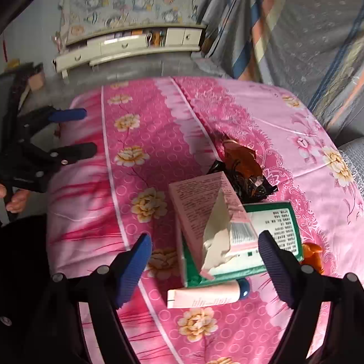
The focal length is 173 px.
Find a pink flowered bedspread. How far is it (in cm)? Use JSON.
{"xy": [154, 135], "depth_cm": 28.3}
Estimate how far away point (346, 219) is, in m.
0.296
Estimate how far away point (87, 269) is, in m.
0.161
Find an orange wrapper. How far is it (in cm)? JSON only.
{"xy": [241, 159], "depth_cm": 21.2}
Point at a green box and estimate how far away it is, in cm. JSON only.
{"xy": [277, 224], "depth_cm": 19.7}
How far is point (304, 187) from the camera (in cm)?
30.7
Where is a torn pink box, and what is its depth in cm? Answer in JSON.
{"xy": [199, 207], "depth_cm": 16.3}
